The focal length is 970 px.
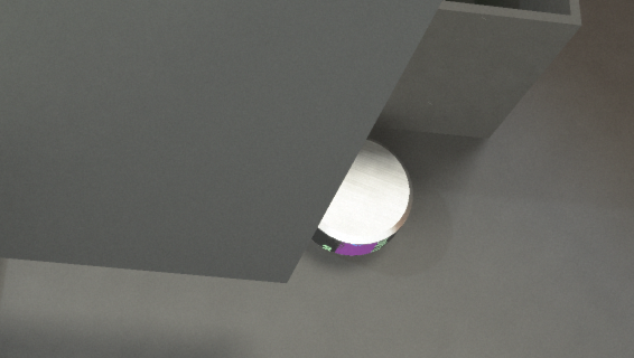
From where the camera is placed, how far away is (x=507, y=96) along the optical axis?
70.8 cm

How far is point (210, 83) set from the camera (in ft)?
1.186

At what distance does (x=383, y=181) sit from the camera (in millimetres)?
701

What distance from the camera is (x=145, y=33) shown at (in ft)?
1.082

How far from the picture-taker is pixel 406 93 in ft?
2.315

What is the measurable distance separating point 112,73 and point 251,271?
0.237 m

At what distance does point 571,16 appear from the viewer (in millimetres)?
620

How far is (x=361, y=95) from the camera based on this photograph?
36.7 centimetres

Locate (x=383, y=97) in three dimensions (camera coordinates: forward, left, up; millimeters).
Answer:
(368, -25, 31)

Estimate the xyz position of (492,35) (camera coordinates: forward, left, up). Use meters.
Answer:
(0.631, -0.114, 0.094)

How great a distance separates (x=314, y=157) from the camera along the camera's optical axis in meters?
0.420

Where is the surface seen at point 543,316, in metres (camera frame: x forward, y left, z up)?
(0.722, -0.167, -0.101)

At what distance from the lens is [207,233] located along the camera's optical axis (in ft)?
1.684

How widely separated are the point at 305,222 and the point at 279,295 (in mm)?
207
